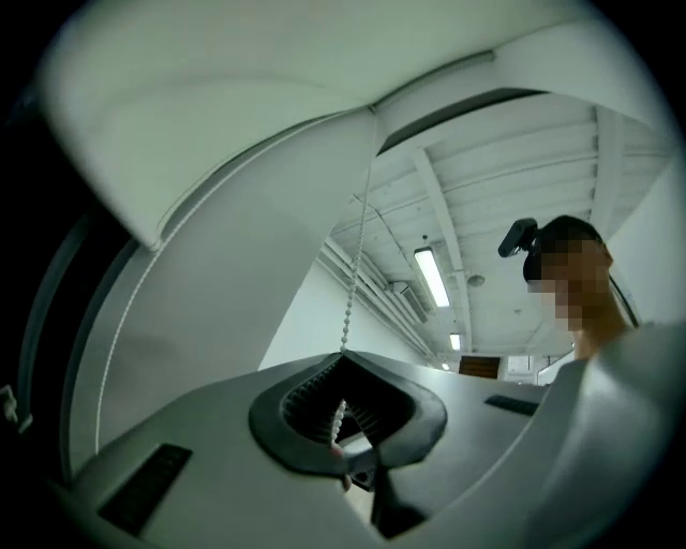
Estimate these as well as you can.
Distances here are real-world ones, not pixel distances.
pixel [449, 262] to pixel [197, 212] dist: 2.26m
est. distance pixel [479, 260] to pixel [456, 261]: 0.42m
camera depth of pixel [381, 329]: 2.99m
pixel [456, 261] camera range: 1.57m
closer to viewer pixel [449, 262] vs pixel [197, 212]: pixel [197, 212]
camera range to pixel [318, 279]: 2.16m
